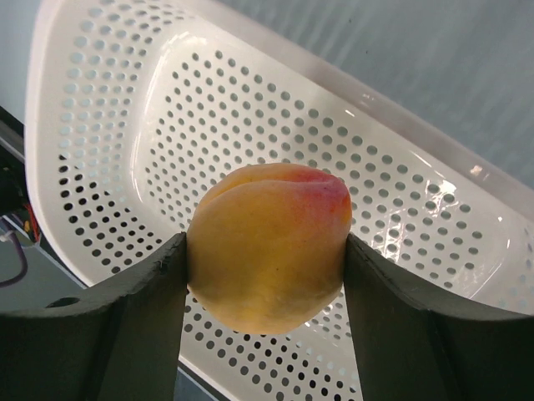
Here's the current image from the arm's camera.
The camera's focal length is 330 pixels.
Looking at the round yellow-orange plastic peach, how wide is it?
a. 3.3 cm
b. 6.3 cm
b

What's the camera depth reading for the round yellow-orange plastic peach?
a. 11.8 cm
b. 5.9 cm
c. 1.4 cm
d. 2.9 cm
a

